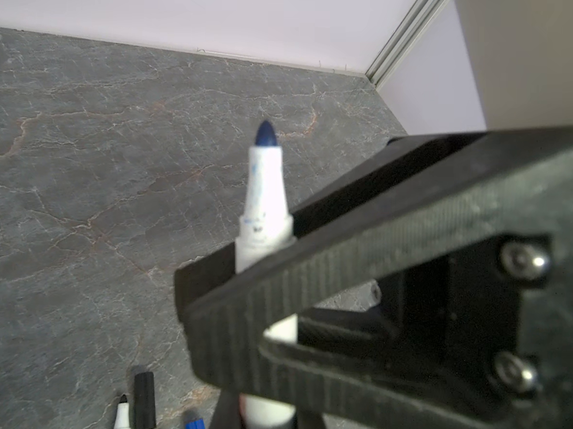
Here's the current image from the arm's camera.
Query: I'd like the distance from the camera to pixel (326,104). A rough figure will do.
Result: The image puts pixel (326,104) at a depth of 23 in.
Query: Of pixel (143,219) and pixel (133,372), which is a longer way from the camera?
Result: Of pixel (143,219) and pixel (133,372), the one sitting further away is pixel (143,219).
Query: depth from camera for pixel (187,197)
A rough figure will do.
Result: The camera's distance to pixel (187,197) comes out to 13 in.
Query: Which is nearer to us in this shot, pixel (174,251) or pixel (98,82)?
Result: Out of pixel (174,251) and pixel (98,82), closest to the camera is pixel (174,251).
Query: What's the distance from my viewpoint to pixel (108,338)? A rough figure will do.
Result: Along the camera's viewing axis, pixel (108,338) is 9 in out.
Query: I want to know how far pixel (174,251) is from pixel (133,372). A rough figure will do.
Result: Pixel (174,251) and pixel (133,372) sit about 4 in from each other.
Query: Roughly how far is pixel (108,338) from pixel (143,219) in the actual scene? A rough figure will do.
Result: The distance of pixel (108,338) from pixel (143,219) is about 4 in.
